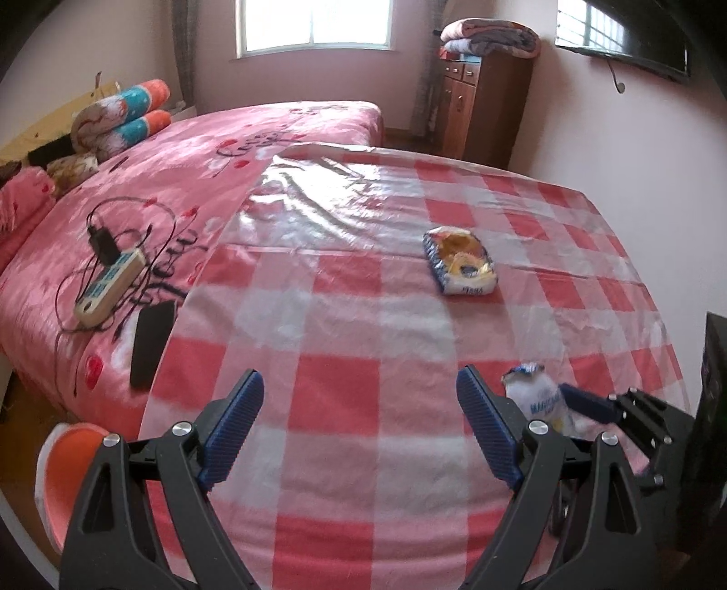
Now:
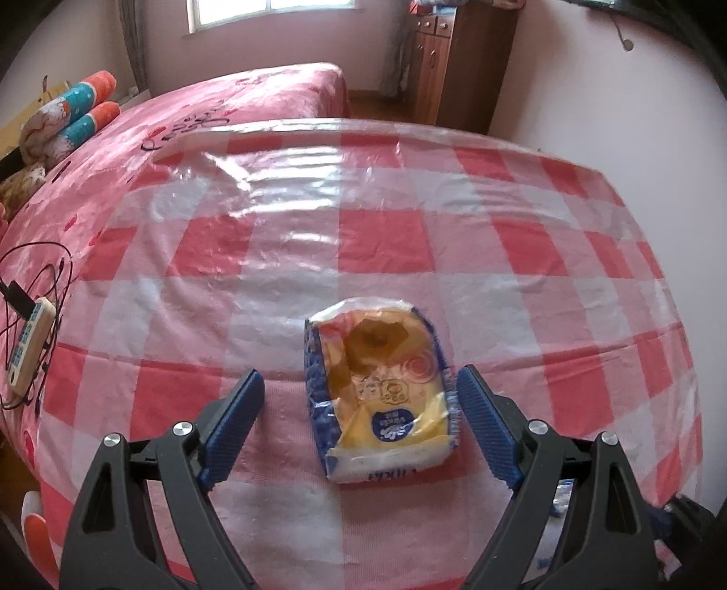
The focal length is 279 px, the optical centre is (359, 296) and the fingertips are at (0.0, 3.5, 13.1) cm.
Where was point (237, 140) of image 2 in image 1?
[350, 155]
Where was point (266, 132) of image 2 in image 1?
[369, 154]
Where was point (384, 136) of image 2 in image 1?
[440, 165]
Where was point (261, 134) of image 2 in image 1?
[366, 154]
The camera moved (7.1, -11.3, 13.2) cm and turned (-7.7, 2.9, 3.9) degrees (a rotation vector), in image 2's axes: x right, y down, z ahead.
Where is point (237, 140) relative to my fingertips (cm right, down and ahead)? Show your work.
Match in image 1: (350, 155)
Lens distortion: too large to triangulate
Estimated depth ≈ 23.0 cm
Right of the camera ≈ -12.3 cm
Down from the camera ≈ -15.8 cm
From the fingertips = (right, down, depth) − fingertips = (-12.3, -15.8, 23.0) − (0.0, 3.5, 13.1) = (-12.3, -19.3, 9.9) cm
Between the fingers? no
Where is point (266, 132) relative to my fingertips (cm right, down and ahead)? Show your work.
Match in image 1: (369, 154)
Lens distortion: too large to triangulate
Estimated depth ≈ 23.4 cm
Right of the camera ≈ -9.3 cm
Down from the camera ≈ -16.4 cm
From the fingertips = (right, down, depth) − fingertips = (-9.3, -16.4, 23.4) − (0.0, 3.5, 13.1) = (-9.3, -19.9, 10.3) cm
Between the fingers? no
